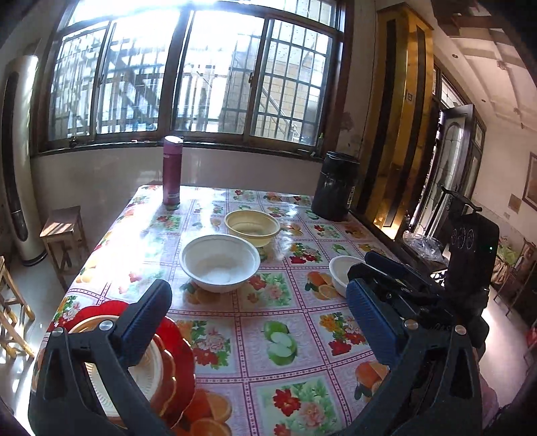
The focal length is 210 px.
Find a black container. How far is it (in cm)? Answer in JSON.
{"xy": [338, 176], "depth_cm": 67.8}
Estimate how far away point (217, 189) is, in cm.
83.0
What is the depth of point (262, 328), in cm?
30.3
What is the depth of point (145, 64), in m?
1.054
